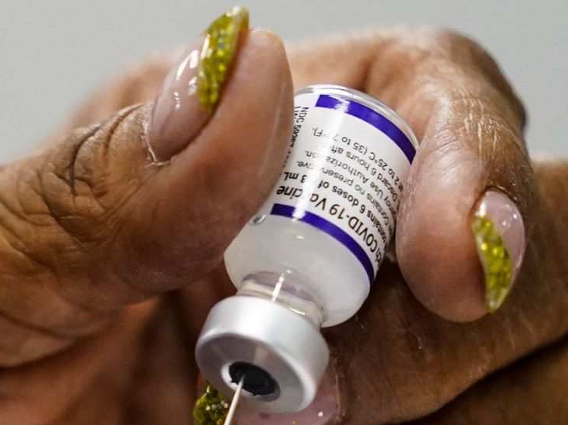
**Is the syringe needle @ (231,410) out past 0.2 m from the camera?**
no

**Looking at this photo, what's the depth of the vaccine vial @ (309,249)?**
0.114 m

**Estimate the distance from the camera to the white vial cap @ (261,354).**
0.112 m

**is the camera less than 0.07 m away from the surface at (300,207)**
no

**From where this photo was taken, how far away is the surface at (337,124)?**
0.119 m

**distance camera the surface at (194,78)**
0.115 m

